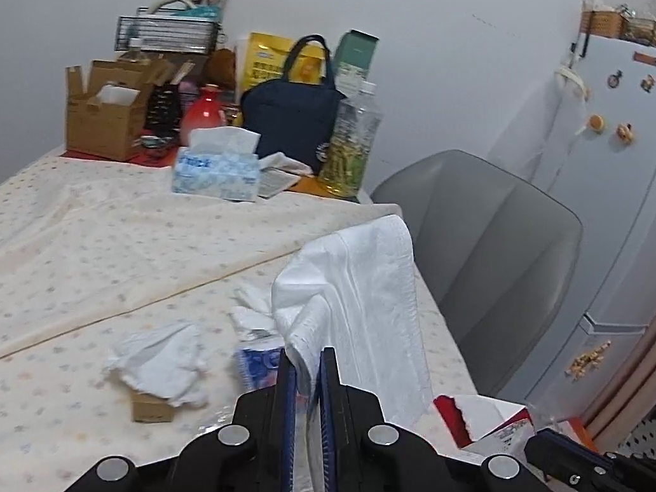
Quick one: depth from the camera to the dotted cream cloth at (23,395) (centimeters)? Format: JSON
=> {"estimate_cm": 23.3}
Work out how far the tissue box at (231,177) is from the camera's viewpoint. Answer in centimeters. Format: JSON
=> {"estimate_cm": 58.0}
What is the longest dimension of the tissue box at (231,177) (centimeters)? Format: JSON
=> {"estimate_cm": 13.4}
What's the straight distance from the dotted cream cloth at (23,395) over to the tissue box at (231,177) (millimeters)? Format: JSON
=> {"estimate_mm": 431}
